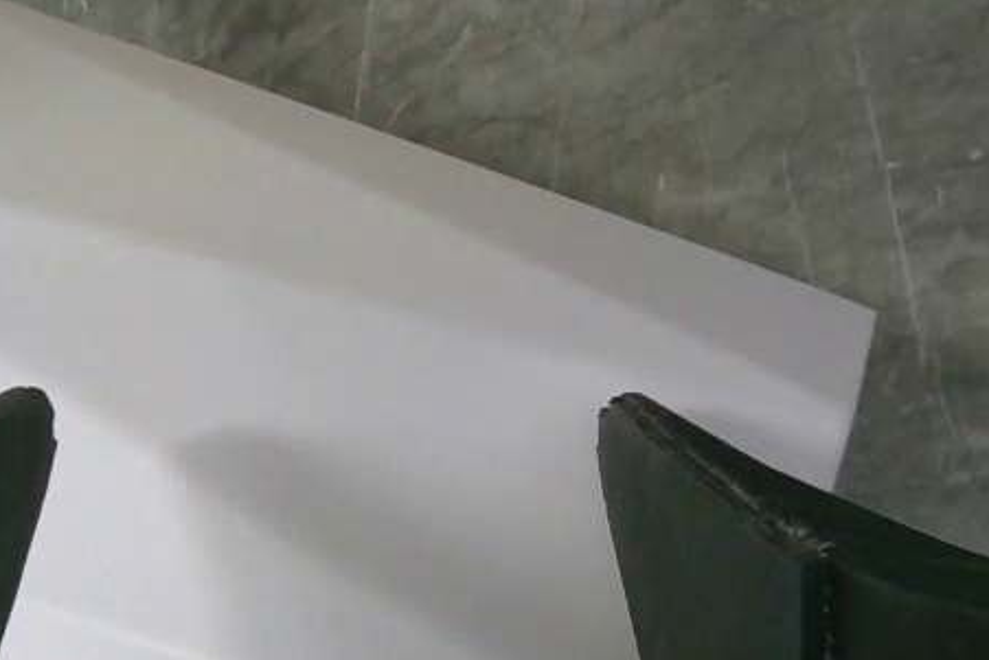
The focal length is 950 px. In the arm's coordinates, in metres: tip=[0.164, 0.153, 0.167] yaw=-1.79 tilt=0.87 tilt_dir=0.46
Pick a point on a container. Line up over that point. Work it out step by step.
Container: pixel (248, 362)
Spot straight below the gripper: (444, 358)
Offset right in the image ≈ -0.033 m
Offset up in the image ≈ -0.002 m
Image right, in the arm's axes = (cos(yaw), sin(yaw)) = (cos(-1.79), sin(-1.79)) = (-0.217, -0.976)
Image up, in the arm's axes = (-sin(yaw), cos(yaw)) = (0.976, -0.217)
Move = offset right × image right + offset up × image up = -0.033 × (-0.217, -0.976) + (-0.002) × (0.976, -0.217) = (0.005, 0.033) m
New position = tip + move = (0.164, 0.153) + (0.005, 0.033) = (0.169, 0.186) m
Distance to move = √(0.005² + 0.033²) = 0.033 m
Lined up already (within 0.02 m)? 0.033 ≥ 0.02, so no
